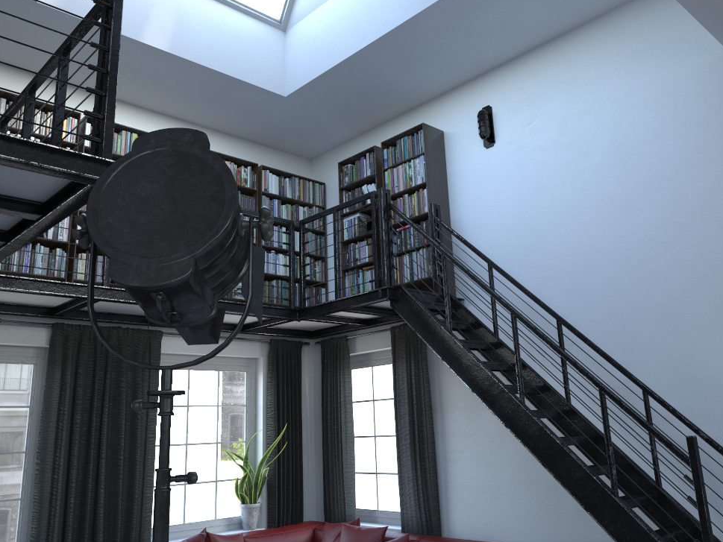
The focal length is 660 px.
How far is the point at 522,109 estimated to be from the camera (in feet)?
18.2

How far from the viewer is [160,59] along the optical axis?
5.51 m

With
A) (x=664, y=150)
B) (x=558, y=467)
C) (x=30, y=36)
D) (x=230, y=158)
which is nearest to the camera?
(x=558, y=467)

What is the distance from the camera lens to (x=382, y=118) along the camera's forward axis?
22.1ft

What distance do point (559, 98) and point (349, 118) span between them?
2222 mm

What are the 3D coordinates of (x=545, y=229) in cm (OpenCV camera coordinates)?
(146, -33, 524)

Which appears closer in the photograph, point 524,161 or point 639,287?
point 639,287

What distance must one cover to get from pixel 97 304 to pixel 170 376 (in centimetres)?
434

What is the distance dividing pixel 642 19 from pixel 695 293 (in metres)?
2.09

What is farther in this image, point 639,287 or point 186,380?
point 186,380

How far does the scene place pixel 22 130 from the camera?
3540 millimetres

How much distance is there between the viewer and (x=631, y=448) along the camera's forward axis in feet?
14.9

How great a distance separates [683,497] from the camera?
4.25m

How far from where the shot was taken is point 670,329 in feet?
14.5

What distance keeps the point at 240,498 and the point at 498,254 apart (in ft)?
10.8

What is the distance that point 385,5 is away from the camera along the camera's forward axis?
531 centimetres

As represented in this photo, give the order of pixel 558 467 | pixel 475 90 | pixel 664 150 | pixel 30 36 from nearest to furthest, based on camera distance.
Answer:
pixel 558 467 < pixel 664 150 < pixel 30 36 < pixel 475 90

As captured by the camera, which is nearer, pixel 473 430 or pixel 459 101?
pixel 473 430

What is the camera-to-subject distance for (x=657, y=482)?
408 centimetres

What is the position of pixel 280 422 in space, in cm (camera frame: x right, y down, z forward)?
(-79, 148, 655)

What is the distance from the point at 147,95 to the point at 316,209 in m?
2.12

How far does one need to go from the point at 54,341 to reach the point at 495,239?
3688 mm

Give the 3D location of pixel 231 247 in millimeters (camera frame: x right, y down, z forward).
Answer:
(-271, -50, 1385)
